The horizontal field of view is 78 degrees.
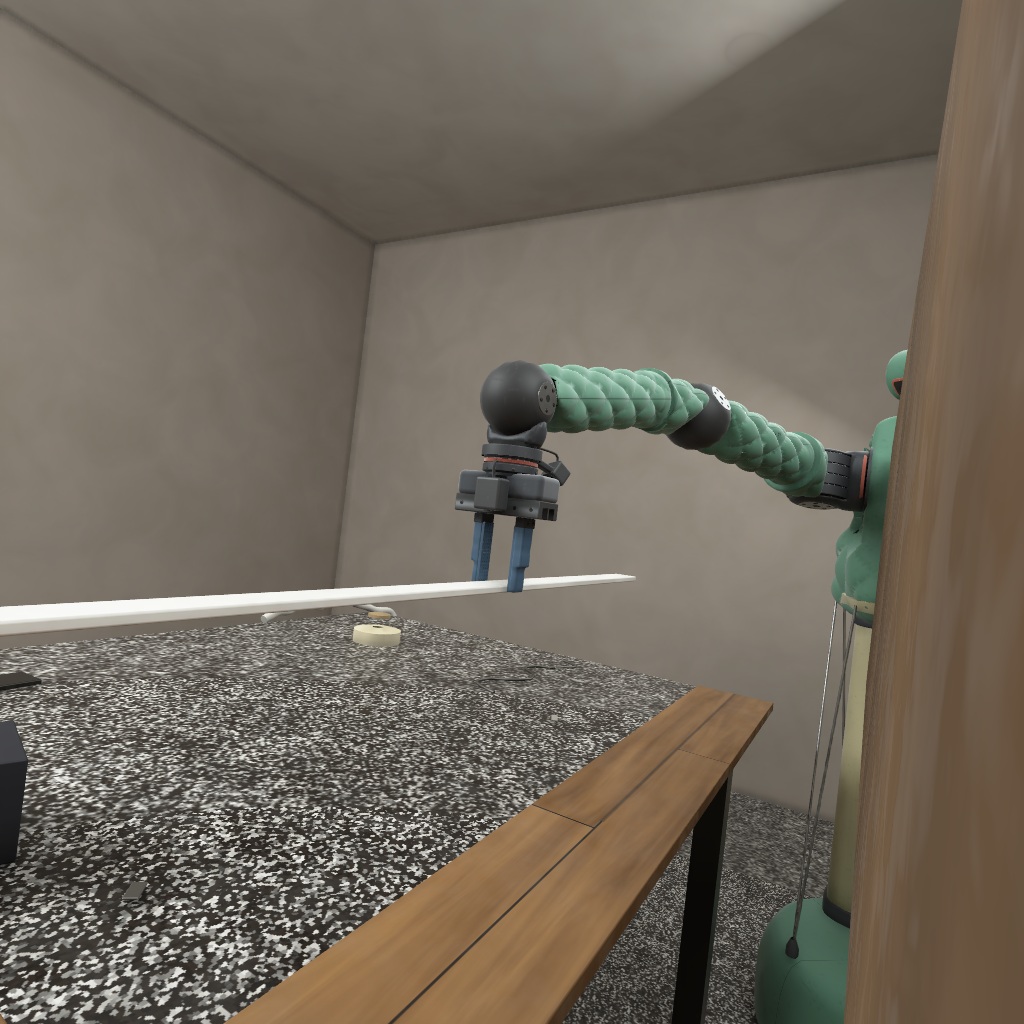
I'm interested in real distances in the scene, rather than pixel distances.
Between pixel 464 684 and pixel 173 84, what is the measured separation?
296.1 centimetres

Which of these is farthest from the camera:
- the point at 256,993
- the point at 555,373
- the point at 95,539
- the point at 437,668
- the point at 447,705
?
the point at 95,539

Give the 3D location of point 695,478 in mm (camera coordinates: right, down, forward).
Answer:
(876, -160, 2991)

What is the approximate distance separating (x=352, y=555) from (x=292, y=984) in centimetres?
375.1

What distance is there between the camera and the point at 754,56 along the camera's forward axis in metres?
2.180

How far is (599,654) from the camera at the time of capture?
3173 mm

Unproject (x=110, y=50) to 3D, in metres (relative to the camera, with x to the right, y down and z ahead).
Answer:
(-1.626, -1.869, 2.536)

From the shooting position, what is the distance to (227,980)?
441 mm

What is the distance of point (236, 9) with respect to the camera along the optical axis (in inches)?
88.18

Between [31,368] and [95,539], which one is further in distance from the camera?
[95,539]

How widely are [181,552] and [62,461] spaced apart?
2.299ft

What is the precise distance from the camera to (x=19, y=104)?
244.6cm

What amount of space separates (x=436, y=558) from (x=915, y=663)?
363.8 cm

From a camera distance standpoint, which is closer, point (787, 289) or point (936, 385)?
point (936, 385)

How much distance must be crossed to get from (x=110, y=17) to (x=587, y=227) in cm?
219.2

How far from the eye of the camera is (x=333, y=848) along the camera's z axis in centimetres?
62.2

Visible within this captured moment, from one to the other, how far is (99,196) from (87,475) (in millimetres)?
1212

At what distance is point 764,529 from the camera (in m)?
2.821

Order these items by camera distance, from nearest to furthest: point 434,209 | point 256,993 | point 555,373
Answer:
point 256,993
point 555,373
point 434,209

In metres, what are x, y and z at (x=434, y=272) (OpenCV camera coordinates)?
(-0.480, -1.483, 3.877)

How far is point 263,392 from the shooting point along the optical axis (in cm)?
351.8

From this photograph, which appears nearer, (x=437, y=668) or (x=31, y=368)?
(x=437, y=668)

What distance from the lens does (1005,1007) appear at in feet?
0.128
